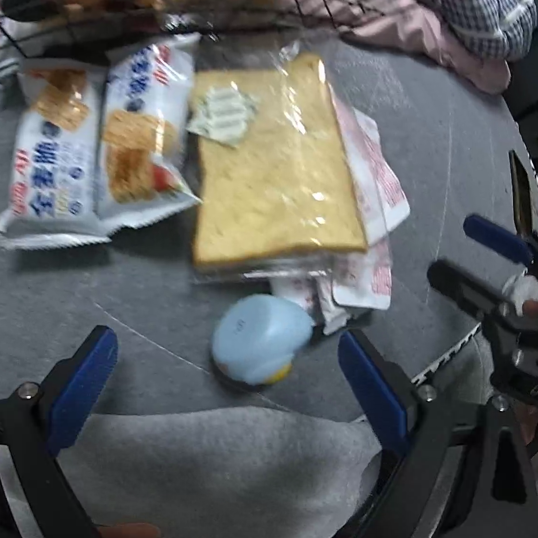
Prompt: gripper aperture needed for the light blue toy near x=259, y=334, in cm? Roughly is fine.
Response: 4 cm.

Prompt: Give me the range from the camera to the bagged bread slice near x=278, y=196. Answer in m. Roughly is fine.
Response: 0.14 m.

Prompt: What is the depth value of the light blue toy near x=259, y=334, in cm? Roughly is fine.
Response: 12 cm.

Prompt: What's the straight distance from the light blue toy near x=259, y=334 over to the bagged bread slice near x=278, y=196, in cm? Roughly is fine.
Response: 7 cm.

